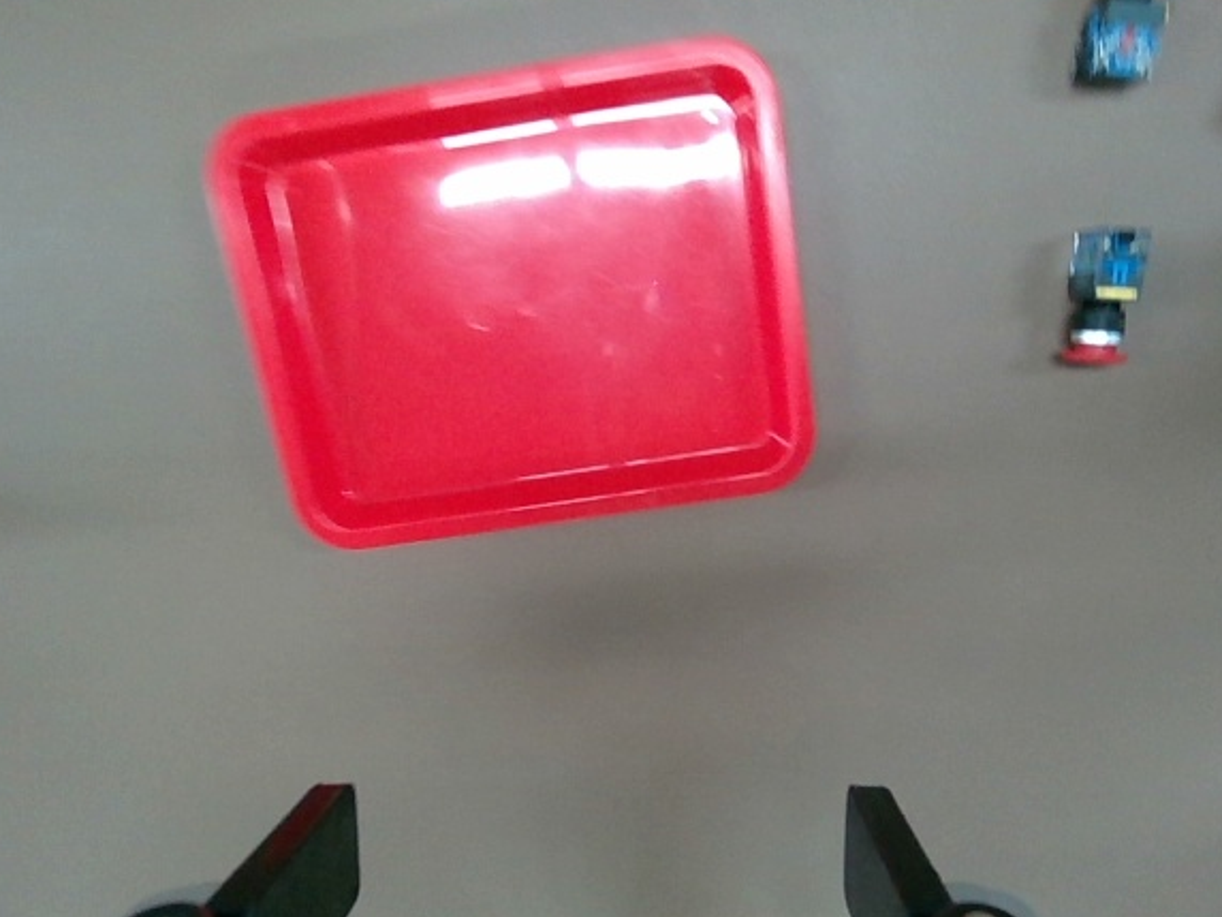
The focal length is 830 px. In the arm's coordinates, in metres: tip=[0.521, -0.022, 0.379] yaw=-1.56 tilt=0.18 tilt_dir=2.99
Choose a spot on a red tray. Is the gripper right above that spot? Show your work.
Red tray: pixel (518, 289)
Spot straight below the gripper: (655, 429)
Gap right in the picture ≈ -0.083 m
Gap up in the picture ≈ 0.090 m
Picture right, in the arm's axes = (cos(yaw), sin(yaw)) = (cos(-1.56), sin(-1.56)) = (0.011, -1.000)
Picture up, in the arm's axes = (-sin(yaw), cos(yaw)) = (1.000, 0.011)
Move = gap right × picture right + gap up × picture up = -0.083 × (0.011, -1.000) + 0.090 × (1.000, 0.011) = (0.089, 0.084) m
Goal = tip + move = (0.521, -0.022) + (0.089, 0.084) = (0.610, 0.062) m
Length of the move = √(0.089² + 0.084²) = 0.122 m
Lined up (within 0.02 m)? 0.122 ≥ 0.02, so no
